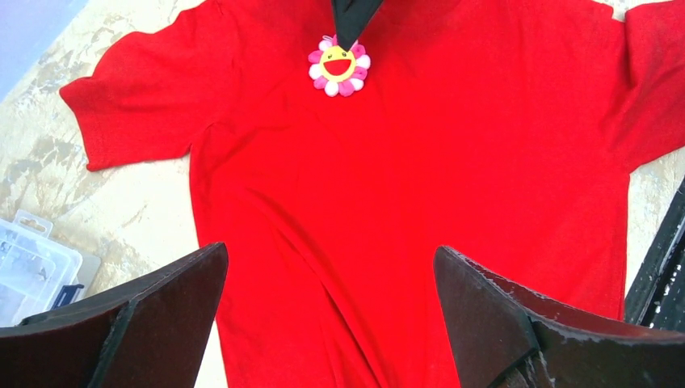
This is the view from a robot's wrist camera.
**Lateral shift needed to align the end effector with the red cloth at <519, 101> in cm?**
right by 19.6

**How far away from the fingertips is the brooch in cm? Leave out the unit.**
28.5

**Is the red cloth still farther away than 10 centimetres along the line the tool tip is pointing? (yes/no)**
Yes

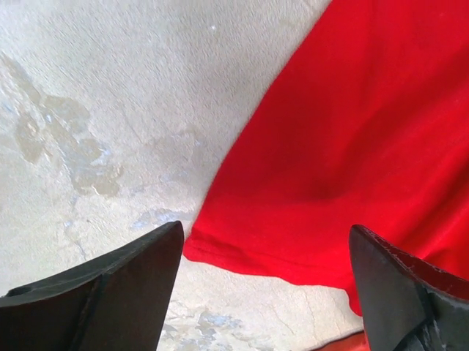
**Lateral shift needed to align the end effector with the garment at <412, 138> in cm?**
right by 6.6

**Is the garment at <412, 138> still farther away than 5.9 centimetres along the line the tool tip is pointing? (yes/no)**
No

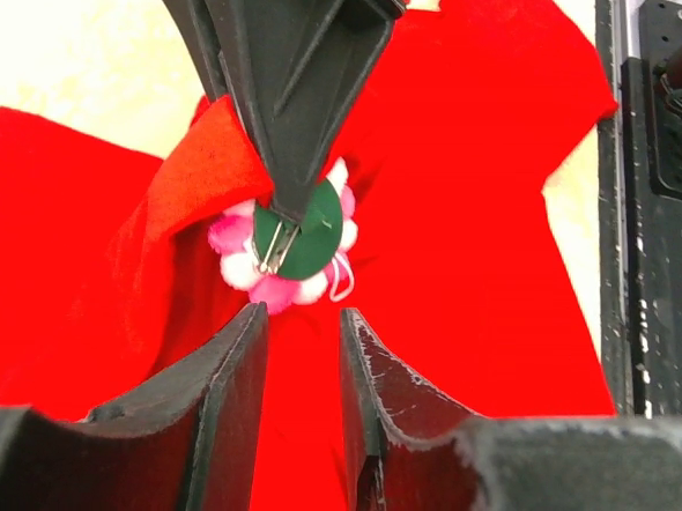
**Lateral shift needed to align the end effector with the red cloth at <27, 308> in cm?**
left by 14.8

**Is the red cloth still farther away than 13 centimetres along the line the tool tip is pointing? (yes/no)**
No

